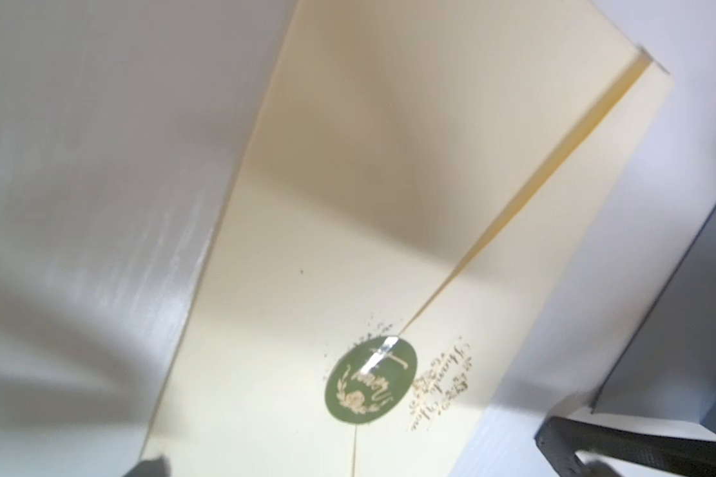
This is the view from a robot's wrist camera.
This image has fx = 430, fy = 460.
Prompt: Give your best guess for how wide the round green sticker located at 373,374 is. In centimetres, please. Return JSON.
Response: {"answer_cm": 3.0}

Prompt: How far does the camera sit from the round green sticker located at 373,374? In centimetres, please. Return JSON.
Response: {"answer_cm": 12.9}

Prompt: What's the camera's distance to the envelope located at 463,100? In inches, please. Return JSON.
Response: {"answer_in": 4.1}

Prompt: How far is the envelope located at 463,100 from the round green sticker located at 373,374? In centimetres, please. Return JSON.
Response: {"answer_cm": 7.7}

